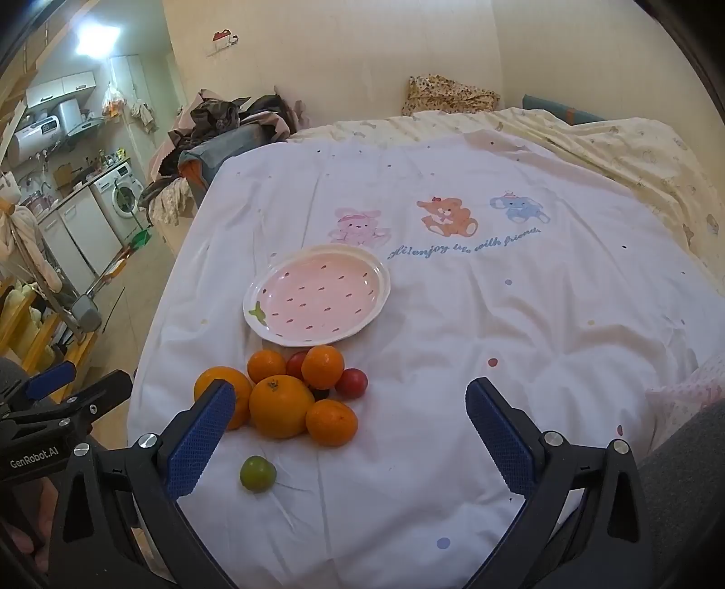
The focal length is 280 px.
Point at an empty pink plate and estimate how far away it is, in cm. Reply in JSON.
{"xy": [316, 298], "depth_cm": 38.7}
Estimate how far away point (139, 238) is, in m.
2.08
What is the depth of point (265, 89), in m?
1.24
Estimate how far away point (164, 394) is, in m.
0.27
